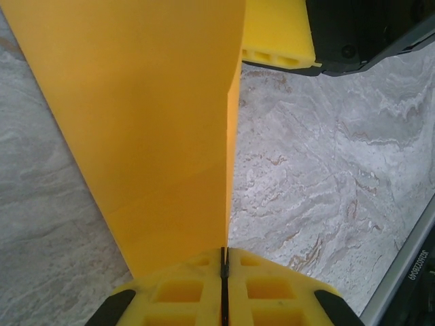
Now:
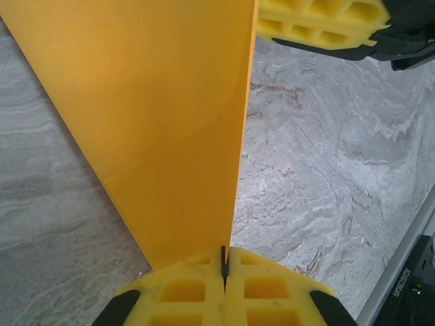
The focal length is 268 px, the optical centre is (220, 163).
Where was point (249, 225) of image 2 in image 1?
[238, 217]
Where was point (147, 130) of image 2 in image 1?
[114, 129]
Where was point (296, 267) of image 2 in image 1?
[294, 257]
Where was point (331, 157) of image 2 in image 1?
[329, 141]
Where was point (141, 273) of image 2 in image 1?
[122, 272]
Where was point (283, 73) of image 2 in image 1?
hidden
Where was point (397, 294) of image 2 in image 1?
[413, 277]
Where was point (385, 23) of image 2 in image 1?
moved
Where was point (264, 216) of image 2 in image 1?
[254, 207]
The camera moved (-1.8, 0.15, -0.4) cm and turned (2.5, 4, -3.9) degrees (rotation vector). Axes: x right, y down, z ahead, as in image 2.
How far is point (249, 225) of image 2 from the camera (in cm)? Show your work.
Same point in image 1: (238, 217)
Lens distortion: small
Without the rotation = (238, 217) rotated by (-2.5, -4, 3.9) degrees = (215, 230)
Parallax in x = 215 - 249 = -34 px
Pixels from centre = 215 - 220 = -5 px
Depth = (focal length * move right - pixels from centre * move ahead) / parallax = (268 * (-1.8) - (-5) * (-0.4)) / (-34) = (-482.4 - 2) / (-34) = -484.4 / (-34) = 14.2 cm
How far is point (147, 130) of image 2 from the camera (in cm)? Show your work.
Same point in image 1: (114, 129)
Lens distortion: small
Without the rotation = (114, 129) rotated by (-2.5, -4, 3.9) degrees = (95, 132)
Parallax in x = 95 - 147 = -52 px
Pixels from centre = 95 - 220 = -125 px
Depth = (focal length * move right - pixels from centre * move ahead) / parallax = (268 * (-1.8) - (-125) * (-0.4)) / (-52) = (-482.4 - 50) / (-52) = -532.4 / (-52) = 10.2 cm
